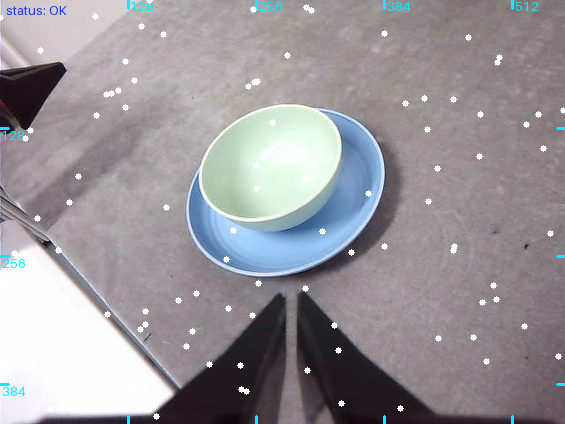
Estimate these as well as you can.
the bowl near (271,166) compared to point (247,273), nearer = point (247,273)
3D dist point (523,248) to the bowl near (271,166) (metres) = 0.237
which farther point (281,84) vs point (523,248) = point (281,84)
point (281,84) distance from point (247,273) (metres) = 0.272
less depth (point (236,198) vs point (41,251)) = point (236,198)
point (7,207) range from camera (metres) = 0.491
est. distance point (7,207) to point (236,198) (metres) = 0.310
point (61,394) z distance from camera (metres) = 0.354
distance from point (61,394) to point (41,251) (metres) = 0.177
